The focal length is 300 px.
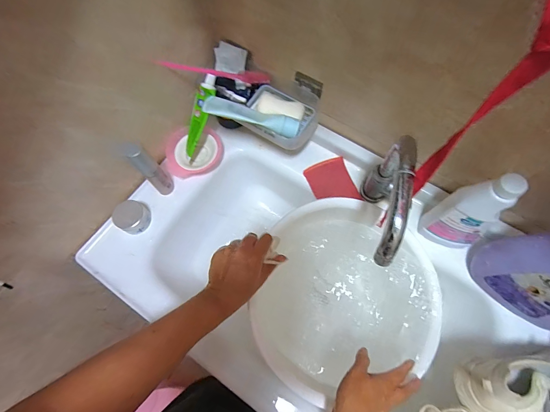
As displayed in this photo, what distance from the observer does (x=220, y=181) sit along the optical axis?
26.31 inches

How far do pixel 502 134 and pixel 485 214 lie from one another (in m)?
0.113

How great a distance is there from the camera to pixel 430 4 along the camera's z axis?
1.106 feet

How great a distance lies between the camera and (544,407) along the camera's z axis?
421mm

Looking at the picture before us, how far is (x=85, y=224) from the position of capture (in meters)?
0.551

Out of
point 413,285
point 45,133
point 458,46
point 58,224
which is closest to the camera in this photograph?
point 458,46

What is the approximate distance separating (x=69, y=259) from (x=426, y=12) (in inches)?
26.86

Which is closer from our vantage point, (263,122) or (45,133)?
(45,133)

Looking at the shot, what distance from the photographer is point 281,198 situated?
2.490 feet

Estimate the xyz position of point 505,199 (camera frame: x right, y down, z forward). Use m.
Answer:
(0.305, -0.009, 0.396)

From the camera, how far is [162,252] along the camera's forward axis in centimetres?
59.6

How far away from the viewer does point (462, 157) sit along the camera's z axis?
0.479 meters

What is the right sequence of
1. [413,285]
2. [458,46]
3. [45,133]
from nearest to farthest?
1. [458,46]
2. [45,133]
3. [413,285]

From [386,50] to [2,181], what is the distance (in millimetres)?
550

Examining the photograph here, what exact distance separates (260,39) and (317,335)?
550 mm

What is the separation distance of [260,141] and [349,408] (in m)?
0.500

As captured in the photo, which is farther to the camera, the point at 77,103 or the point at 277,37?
the point at 277,37

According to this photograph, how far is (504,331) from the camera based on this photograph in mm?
512

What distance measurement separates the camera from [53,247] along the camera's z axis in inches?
20.36

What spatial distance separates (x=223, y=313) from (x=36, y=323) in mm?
445

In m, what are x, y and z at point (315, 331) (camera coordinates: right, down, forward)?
(0.075, 0.234, 0.555)

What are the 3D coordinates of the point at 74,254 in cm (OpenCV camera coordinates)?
(-37.9, 9.3, 56.6)

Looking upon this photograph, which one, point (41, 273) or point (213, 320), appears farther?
point (41, 273)
